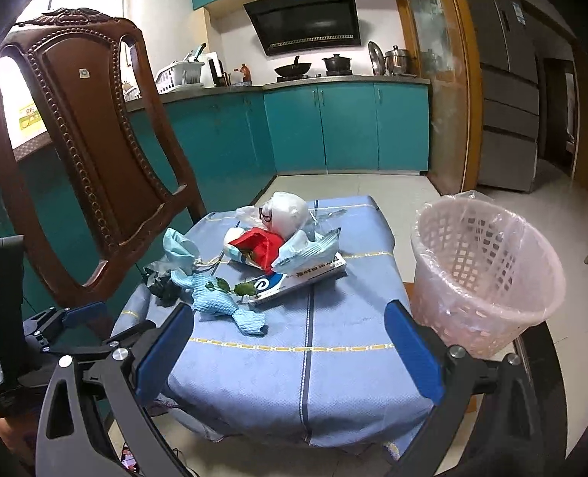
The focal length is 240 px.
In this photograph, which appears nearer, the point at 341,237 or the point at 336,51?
the point at 341,237

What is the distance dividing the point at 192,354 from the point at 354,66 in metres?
2.24

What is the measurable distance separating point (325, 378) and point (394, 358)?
0.241ft

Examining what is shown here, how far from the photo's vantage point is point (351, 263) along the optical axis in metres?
0.33

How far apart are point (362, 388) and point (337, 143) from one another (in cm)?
176.4

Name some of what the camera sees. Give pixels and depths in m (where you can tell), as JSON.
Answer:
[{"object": "pink lined waste basket", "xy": [480, 272], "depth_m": 0.376}, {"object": "carved wooden chair", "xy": [92, 150]}, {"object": "grey fridge", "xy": [510, 93]}]

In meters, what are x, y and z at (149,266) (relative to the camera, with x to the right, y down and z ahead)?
(-0.238, 0.046, 0.331)

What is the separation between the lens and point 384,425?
0.531 feet

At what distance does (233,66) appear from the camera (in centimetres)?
183.2

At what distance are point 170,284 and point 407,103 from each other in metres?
1.81

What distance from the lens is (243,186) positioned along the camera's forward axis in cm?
139.8

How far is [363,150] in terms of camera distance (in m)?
1.68

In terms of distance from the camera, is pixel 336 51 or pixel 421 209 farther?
pixel 336 51

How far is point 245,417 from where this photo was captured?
0.19 m

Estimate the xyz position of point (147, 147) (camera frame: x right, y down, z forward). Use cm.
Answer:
(-48.0, -30.2, 62.0)

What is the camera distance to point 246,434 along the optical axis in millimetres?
212

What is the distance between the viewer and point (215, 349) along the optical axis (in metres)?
0.25
